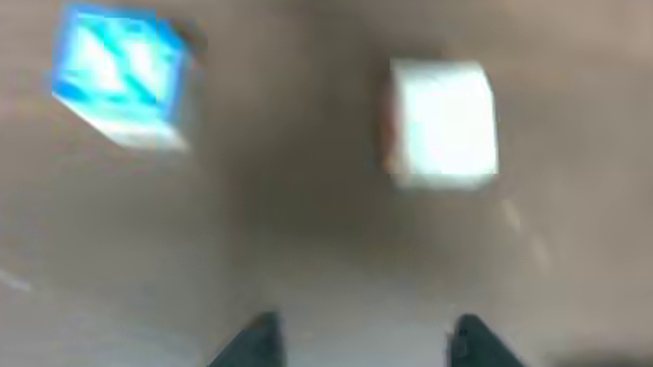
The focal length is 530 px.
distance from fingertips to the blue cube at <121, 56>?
The blue cube at <121, 56> is 113 millimeters away.
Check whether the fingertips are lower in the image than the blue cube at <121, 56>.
Yes.
